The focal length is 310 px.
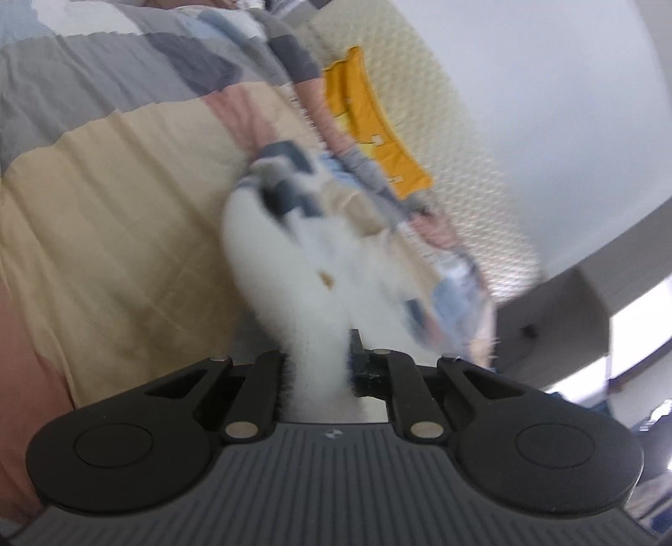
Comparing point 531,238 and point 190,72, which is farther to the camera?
point 531,238

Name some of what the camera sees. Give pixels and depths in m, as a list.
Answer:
- cream waffle-textured pillow (445, 126): 1.218 m
- orange-yellow cushion (370, 126): 1.097 m

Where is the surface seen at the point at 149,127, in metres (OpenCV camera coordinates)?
(-0.216, -0.158, 0.295)

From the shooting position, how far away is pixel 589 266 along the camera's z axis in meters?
1.420

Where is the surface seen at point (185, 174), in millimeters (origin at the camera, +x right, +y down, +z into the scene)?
(-171, -101, 319)

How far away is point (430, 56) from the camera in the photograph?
1080mm

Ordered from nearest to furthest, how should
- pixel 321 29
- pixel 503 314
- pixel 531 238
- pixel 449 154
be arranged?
pixel 321 29 → pixel 449 154 → pixel 531 238 → pixel 503 314

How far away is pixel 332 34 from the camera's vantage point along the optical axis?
1058 mm

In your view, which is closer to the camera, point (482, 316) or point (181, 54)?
point (181, 54)

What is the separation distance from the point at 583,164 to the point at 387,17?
126.1 cm

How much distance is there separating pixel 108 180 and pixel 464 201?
55.91 inches

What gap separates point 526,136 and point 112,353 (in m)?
1.692

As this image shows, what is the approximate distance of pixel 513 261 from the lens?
1.508 m

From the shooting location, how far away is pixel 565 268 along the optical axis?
5.179ft

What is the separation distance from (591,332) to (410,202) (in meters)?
1.430

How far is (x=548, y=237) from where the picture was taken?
1.508 meters

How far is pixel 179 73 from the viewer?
391 millimetres

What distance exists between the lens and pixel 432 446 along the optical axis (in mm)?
54
